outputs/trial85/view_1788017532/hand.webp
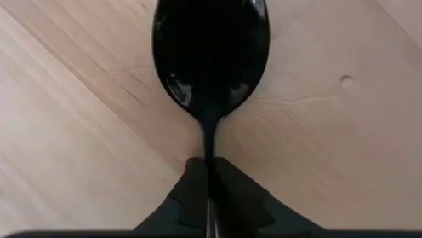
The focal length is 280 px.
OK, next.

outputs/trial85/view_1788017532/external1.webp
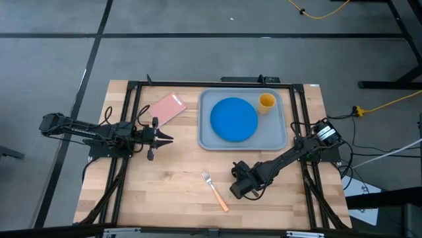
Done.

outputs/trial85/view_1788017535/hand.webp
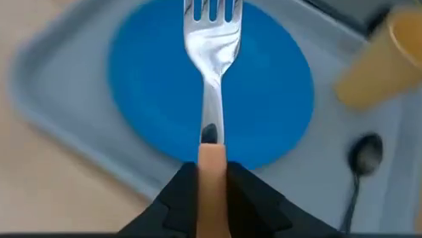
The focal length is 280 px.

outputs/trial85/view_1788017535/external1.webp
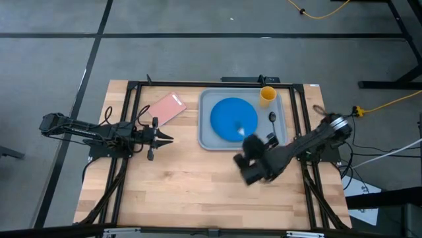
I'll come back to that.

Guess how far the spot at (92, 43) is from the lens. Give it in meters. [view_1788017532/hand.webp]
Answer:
0.094 m
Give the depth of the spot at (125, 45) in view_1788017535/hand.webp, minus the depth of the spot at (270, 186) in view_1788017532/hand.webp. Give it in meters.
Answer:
0.218 m
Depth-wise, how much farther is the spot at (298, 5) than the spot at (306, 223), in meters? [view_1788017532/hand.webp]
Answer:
0.033 m
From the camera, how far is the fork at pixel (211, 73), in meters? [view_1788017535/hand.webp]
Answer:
0.118 m
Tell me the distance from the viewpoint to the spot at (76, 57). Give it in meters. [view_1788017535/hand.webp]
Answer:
0.317 m
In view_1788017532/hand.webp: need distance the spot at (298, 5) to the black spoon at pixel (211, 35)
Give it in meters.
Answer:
0.031 m
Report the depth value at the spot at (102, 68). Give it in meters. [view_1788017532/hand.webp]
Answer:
0.095 m
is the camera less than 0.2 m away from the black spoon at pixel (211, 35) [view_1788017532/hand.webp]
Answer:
yes
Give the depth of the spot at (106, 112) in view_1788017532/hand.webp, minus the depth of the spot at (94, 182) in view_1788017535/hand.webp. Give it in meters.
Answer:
-0.171 m
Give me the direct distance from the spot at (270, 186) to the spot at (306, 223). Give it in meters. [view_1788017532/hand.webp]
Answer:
0.042 m
